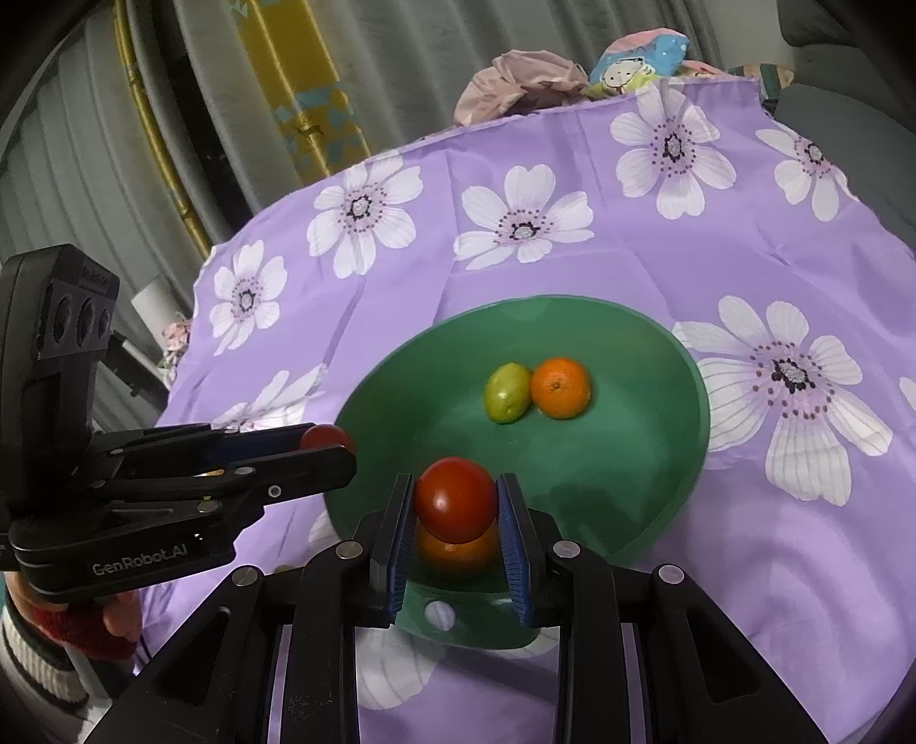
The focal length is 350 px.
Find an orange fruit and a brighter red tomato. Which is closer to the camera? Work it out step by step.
Orange fruit: pixel (561, 386), depth ≈ 23.0 cm
Brighter red tomato: pixel (456, 505), depth ≈ 10.4 cm
Comparison: 10.4 < 23.0
Closer to the camera: brighter red tomato
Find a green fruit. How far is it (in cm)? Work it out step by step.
Location: (507, 391)
Edges: (506, 363), (506, 423)
Apparent span = 423 - 363 = 60 px
Physical span ≈ 4.4 cm
Distance from the camera = focal length · physical span / apparent span = 350 · 4.4 / 60 = 25.7 cm
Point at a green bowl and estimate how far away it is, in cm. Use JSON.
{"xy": [615, 471], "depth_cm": 20.1}
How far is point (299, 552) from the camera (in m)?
0.234
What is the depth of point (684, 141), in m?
0.372
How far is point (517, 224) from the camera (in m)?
0.552
